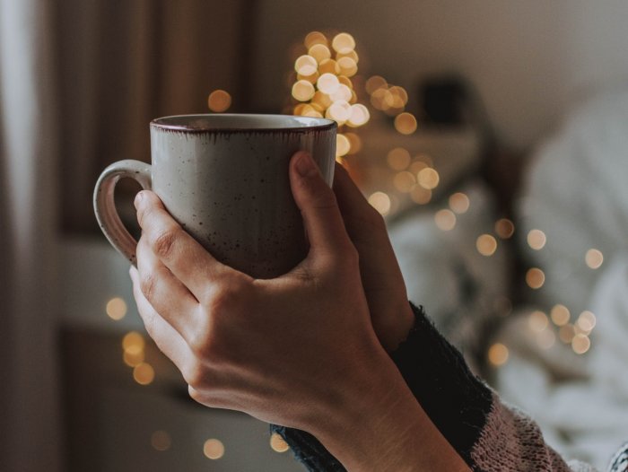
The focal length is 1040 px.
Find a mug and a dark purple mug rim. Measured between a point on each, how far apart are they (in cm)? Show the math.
Mug: pixel (226, 186), depth ~ 47.6 cm
Dark purple mug rim: pixel (243, 129), depth ~ 46.7 cm
Gap across the image ~ 2.6 cm
Depth gap = 47.6 - 46.7 = 0.9 cm
Straight-line distance = sqrt(gap across the image**2 + depth gap**2) = sqrt(2.6**2 + 0.9**2) = 2.8 cm
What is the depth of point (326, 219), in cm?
48.2
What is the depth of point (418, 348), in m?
0.547
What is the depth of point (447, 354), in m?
0.557
